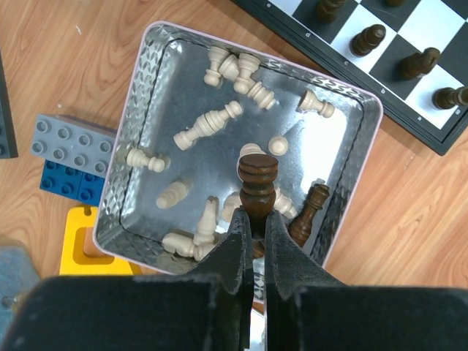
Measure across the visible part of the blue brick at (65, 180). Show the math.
Real size ~ 3.1 cm
Edges: (43, 174), (79, 185)
Size in the image = sqrt((79 - 43)**2 + (185 - 174)**2) = 38 px
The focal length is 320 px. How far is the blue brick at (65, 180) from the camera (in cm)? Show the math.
Distance = focal length * real size / size in the image = 320 * 3.1 / 38 = 26.1 cm
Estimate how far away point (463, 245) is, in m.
0.280
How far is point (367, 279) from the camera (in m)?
0.287
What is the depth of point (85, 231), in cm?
28.1
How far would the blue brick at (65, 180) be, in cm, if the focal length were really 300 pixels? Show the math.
Distance = focal length * real size / size in the image = 300 * 3.1 / 38 = 24.5 cm
